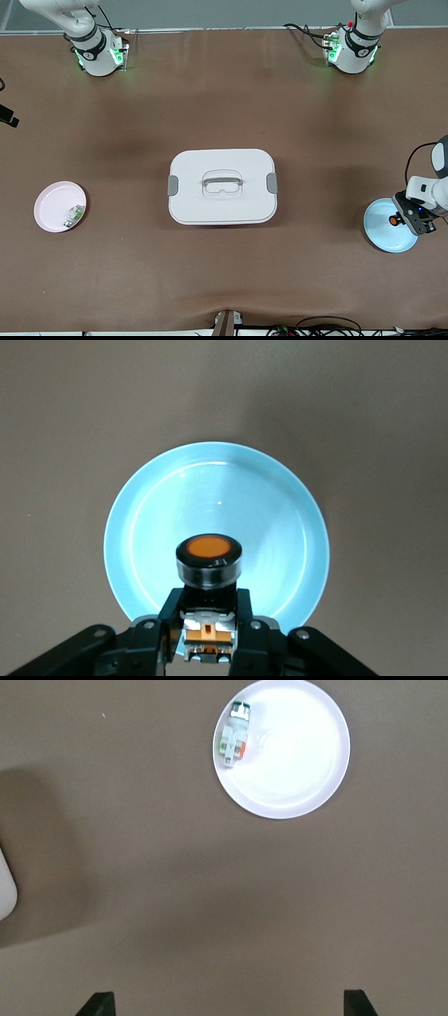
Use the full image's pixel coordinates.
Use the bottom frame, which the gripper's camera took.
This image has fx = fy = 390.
- right shift needed to reach the pink plate at [303, 746]?
- yes
- Please find the distance between the component at [233, 736] and the gripper's fingertips. In cm, please. Round it. Reply in plain English.
- Straight-line range from the fingertips to the component at [233, 736]: 40 cm.
- Would the hand remain short of the pink plate at [303, 746] following a 80 cm forward move along its axis?
- no
- Robot, how far up or down in your own frame do you need to shift to line up with the pink plate at [303, 746], in cm? Round it. Reply in plain English.
- Viewed through the wrist-mounted camera, the pink plate at [303, 746] is displaced vertically from the gripper's boresight by 17 cm up.
